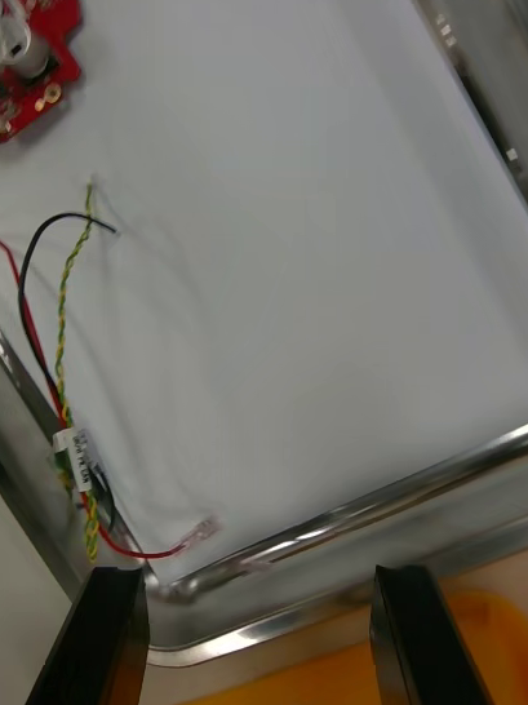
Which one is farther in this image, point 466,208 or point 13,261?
point 13,261

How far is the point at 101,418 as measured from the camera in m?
0.230

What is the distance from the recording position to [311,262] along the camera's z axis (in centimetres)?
19.6

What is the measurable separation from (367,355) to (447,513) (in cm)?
6.6

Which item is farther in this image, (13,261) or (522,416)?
(13,261)

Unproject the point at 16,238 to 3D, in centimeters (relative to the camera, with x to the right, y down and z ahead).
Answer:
(-10.7, -4.9, 21.6)

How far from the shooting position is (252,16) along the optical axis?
0.585 feet

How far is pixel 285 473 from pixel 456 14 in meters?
0.181

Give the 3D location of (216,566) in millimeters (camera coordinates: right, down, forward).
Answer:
(-22, 98, 236)

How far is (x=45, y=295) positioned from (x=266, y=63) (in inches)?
5.16

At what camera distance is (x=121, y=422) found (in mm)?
229

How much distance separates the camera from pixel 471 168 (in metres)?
0.178

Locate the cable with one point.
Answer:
(62, 349)

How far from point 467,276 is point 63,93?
0.172 meters

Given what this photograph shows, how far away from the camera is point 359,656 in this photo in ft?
0.752

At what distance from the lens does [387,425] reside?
0.207 m

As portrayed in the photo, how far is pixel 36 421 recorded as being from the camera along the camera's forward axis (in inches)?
8.99

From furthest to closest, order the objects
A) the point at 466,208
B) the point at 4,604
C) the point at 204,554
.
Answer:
the point at 4,604, the point at 204,554, the point at 466,208
